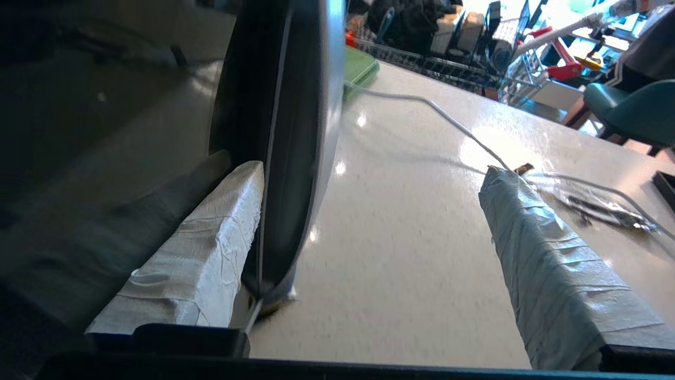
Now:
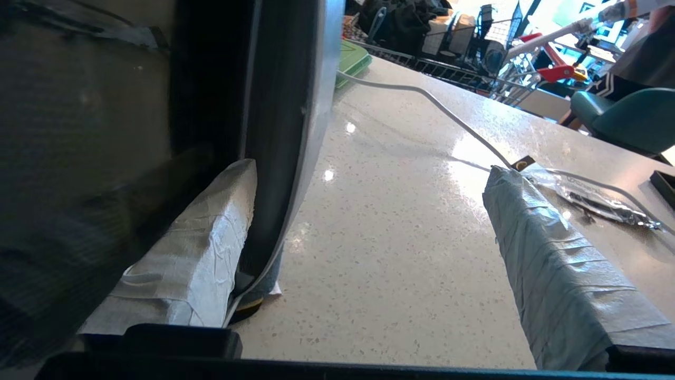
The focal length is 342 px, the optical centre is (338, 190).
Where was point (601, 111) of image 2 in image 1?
[614, 103]
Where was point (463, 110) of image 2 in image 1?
[468, 115]
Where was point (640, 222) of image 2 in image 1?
[636, 225]
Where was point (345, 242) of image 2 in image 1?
[354, 248]
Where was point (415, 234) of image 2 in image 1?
[417, 239]
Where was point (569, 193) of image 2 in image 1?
[568, 196]
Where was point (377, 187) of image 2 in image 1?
[383, 195]
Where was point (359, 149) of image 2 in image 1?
[367, 158]
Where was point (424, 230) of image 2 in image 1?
[426, 236]
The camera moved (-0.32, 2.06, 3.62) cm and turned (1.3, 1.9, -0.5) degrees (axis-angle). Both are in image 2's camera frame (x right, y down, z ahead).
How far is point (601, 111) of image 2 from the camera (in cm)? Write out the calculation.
Match in image 1: (614, 103)
Lens distortion: small
Without the rotation = (614, 103) rotated by (-1.3, -1.9, 0.5) degrees = (595, 116)
Disparity in x = 595 − 601 = -6 px, too small to triangulate
Depth by eye ≈ 183.5 cm
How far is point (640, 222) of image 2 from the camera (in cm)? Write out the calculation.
Match in image 1: (636, 225)
Lens distortion: small
Without the rotation = (636, 225) rotated by (-1.3, -1.9, 0.5) degrees = (617, 234)
Disparity in x = 617 − 640 = -23 px
Pixels from centre = 617 − 338 = 279 px
Depth = (focal length × move right − pixels from centre × move ahead) / disparity = (342 × (-0.32) − 279 × 3.62) / (-23) = (-109.44 − 1009.98) / (-23) = -1119.42 / (-23) = 48.7 cm
